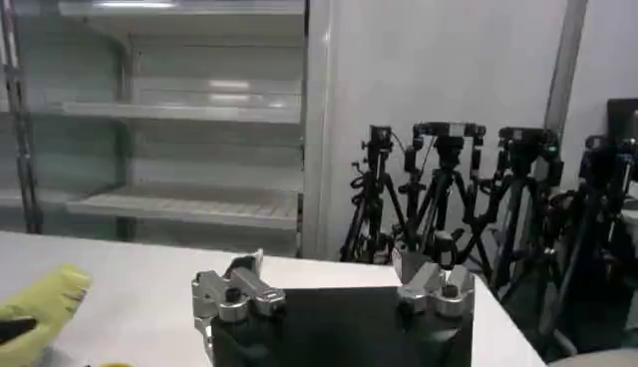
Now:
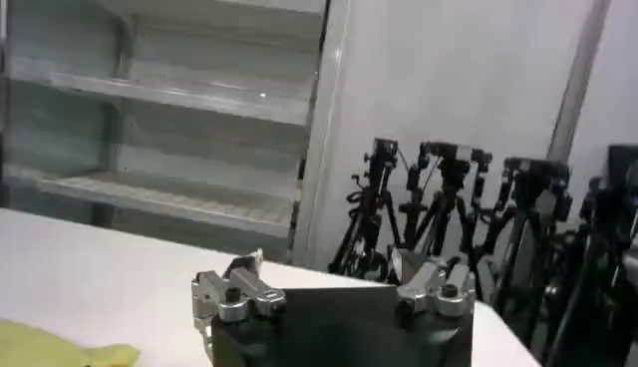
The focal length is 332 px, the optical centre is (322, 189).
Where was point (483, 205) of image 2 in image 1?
[482, 177]
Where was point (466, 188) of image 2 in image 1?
[462, 163]
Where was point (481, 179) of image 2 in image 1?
[478, 151]
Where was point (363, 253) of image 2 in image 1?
[369, 236]
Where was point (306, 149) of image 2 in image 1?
[304, 144]
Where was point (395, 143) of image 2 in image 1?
[388, 129]
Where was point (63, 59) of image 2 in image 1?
[70, 88]
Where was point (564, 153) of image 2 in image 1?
[561, 113]
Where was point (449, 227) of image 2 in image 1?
[449, 202]
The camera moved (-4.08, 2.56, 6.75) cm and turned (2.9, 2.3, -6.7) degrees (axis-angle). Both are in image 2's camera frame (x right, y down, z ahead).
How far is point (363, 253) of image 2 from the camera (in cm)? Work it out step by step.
Same point in image 1: (369, 236)
Lens distortion: small
Without the rotation = (369, 236) rotated by (-2.9, -2.3, 6.7) degrees = (349, 257)
Parallax in x = 349 - 363 = -14 px
Pixels from centre = 349 - 322 = 27 px
Depth = (focal length × move right - pixels from centre × move ahead) / parallax = (332 × (-4.08) - 27 × 6.75) / (-14) = (-1354.56 - 182.25) / (-14) = -1536.81 / (-14) = 109.8 cm
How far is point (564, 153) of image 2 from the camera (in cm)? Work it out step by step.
Same point in image 1: (561, 113)
Lens distortion: small
Without the rotation = (561, 113) rotated by (-2.9, -2.3, 6.7) degrees = (545, 159)
Parallax in x = 545 - 564 = -19 px
Pixels from centre = 545 - 322 = 223 px
Depth = (focal length × move right - pixels from centre × move ahead) / parallax = (332 × (-4.08) - 223 × 6.75) / (-19) = (-1354.56 - 1505.25) / (-19) = -2859.81 / (-19) = 150.5 cm
